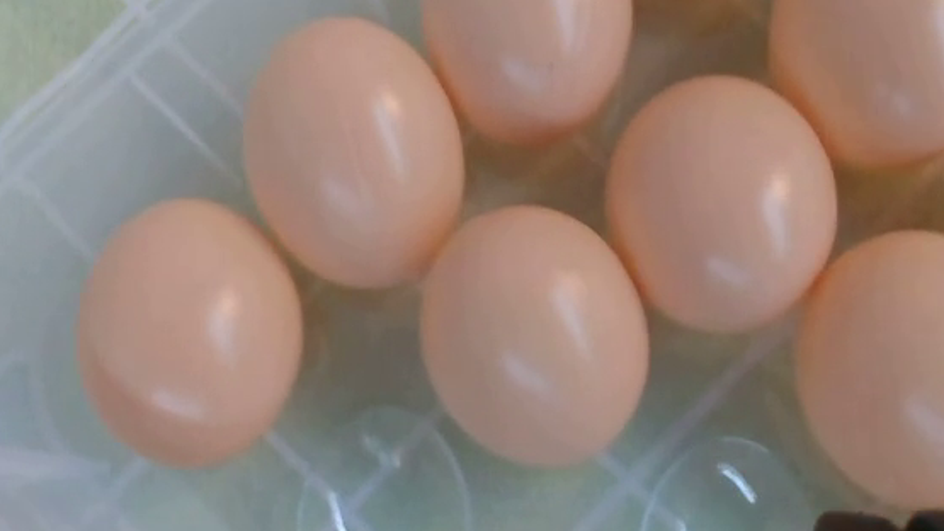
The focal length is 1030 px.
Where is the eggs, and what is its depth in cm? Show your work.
Location: (534, 332)
Opposite edges: (534, 206), (534, 465)
Size in pixels = 465 - 206 = 259 px
True size ≈ 4.7 cm
Depth = focal length · true size / size in pixels = 1030 · 4.7 / 259 = 18.7 cm
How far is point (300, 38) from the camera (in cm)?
18.8
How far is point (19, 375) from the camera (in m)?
0.234
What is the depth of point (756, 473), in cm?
21.4
